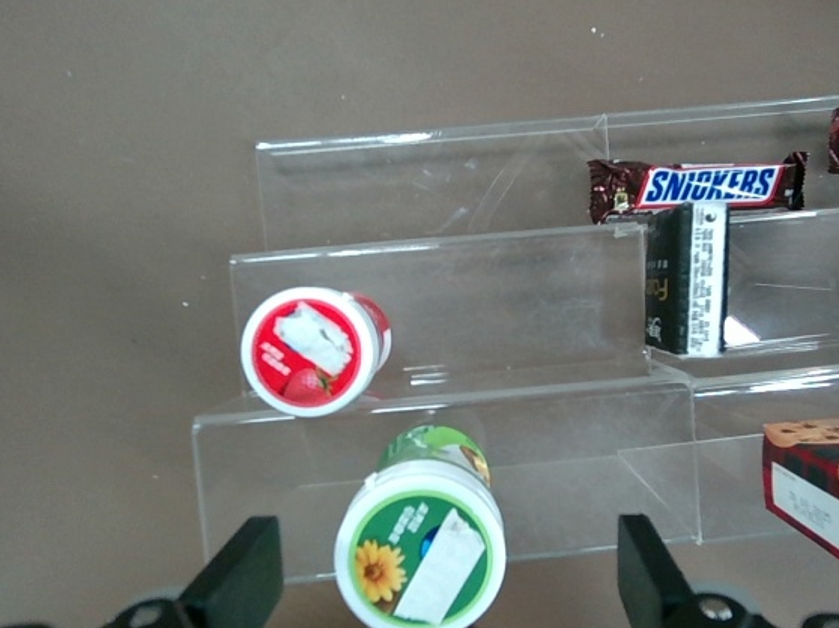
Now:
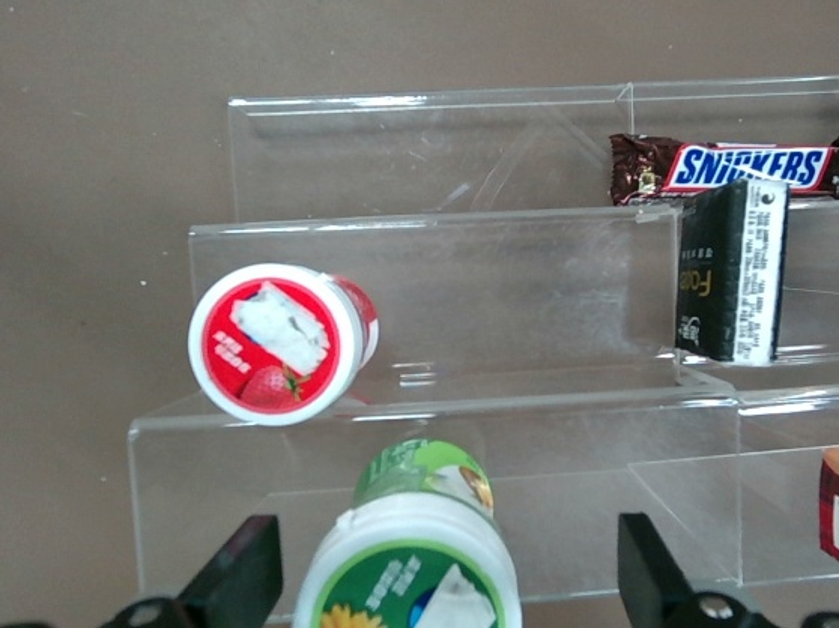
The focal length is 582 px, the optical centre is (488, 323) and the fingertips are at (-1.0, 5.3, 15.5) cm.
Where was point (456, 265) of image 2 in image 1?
[455, 280]
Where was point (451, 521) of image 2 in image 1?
[451, 478]
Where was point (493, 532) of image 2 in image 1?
[485, 489]
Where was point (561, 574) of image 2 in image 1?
[549, 535]
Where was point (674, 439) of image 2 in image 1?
[638, 420]
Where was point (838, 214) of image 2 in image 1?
[785, 224]
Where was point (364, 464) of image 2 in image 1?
[383, 447]
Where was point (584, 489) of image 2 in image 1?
[565, 463]
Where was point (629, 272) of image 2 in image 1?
[603, 281]
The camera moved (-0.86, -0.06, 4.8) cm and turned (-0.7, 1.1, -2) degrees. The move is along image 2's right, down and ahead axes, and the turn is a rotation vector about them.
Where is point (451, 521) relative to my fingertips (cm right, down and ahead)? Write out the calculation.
Match in image 1: (451, 478)
Lens distortion: small
With the camera's turn undone = (451, 478) rotated by (0.7, -1.1, 2) degrees = (435, 469)
Parallax in y = 469 - 521 = -52 px
Pixels from centre = 469 - 323 = 146 px
Depth = (focal length · move down - pixels from centre · move ahead) / parallax = (582 · (-0.06) - 146 · 4.8) / (-52) = (-34.92 - 700.8) / (-52) = -735.72 / (-52) = 14.1 cm
Right of the camera = (x - centre x) · depth / focal length = (451 - 488) · 14.1 / 582 = -0.9 cm
Down from the camera = (y - centre y) · depth / focal length = (521 - 323) · 14.1 / 582 = 4.8 cm
Offset = (right, down, depth) - fingertips = (-0.9, 4.8, 14.1) - (-1.0, 5.3, 15.5) = (0.1, -0.5, -1.4) cm
Is that point where the fingertips would close? yes
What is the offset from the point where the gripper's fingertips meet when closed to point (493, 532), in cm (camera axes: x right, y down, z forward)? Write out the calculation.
Match in image 1: (485, 489)
Lens distortion: small
With the camera's turn undone = (485, 489) rotated by (0.7, -1.1, 2) degrees = (468, 481)
Parallax in y = 481 - 532 = -51 px
Pixels from centre = 481 - 323 = 158 px
Depth = (focal length · move down - pixels from centre · move ahead) / parallax = (582 · (-0.06) - 158 · 4.8) / (-51) = (-34.92 - 758.4) / (-51) = -793.32 / (-51) = 15.6 cm
Right of the camera = (x - centre x) · depth / focal length = (493 - 488) · 15.6 / 582 = 0.1 cm
Down from the camera = (y - centre y) · depth / focal length = (532 - 323) · 15.6 / 582 = 5.6 cm
Offset = (right, down, depth) - fingertips = (0.1, 5.6, 15.6) - (-1.0, 5.3, 15.5) = (1.1, 0.3, 0.1) cm
Is that point where the fingertips would close? yes
